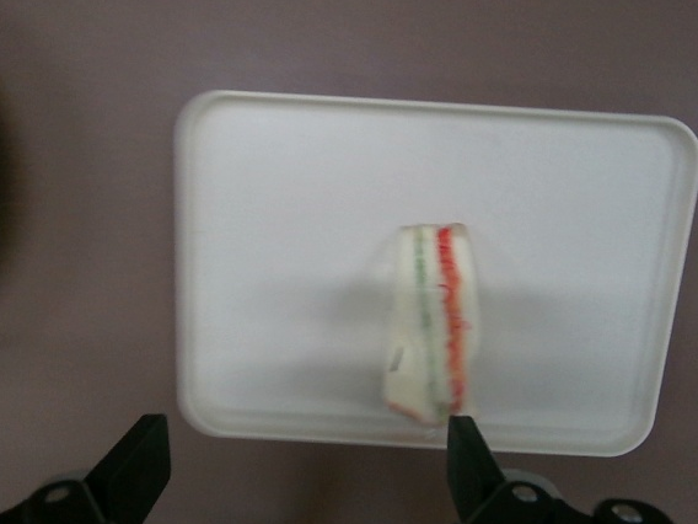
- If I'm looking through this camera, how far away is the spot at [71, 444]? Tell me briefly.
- The distance between the lens and the spot at [71, 444] is 39.3 cm.
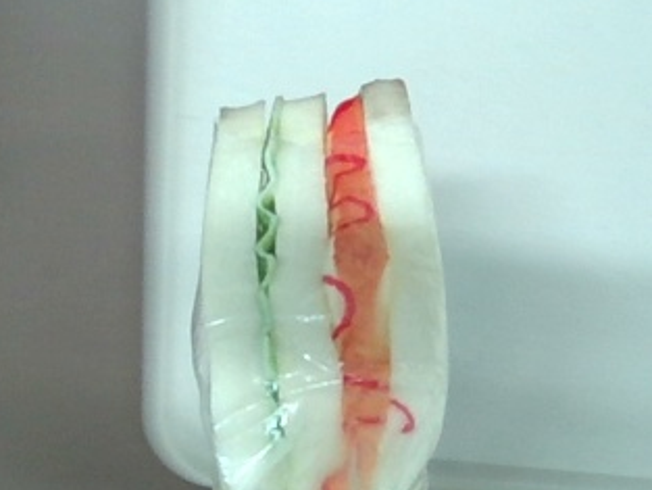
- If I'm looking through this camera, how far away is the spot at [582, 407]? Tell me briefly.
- The distance between the lens and the spot at [582, 407] is 35.3 cm.
